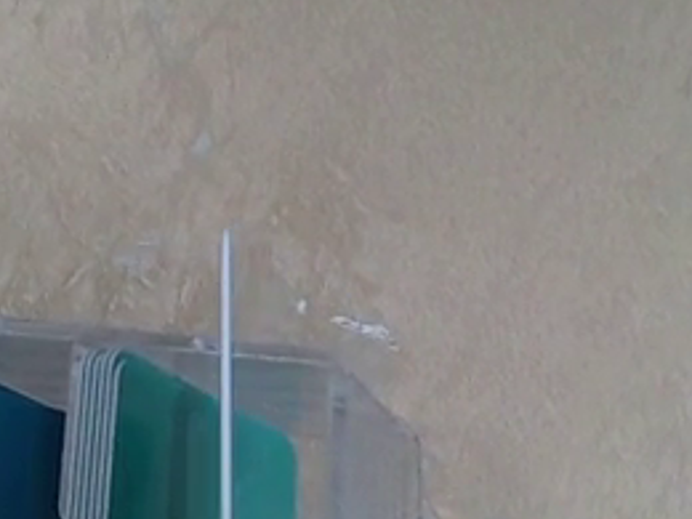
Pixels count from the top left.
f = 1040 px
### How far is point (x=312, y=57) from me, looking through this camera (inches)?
8.1 inches

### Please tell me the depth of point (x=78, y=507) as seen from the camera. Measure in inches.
4.6 inches

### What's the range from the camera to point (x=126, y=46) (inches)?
8.0 inches

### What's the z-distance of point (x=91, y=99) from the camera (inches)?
7.8 inches

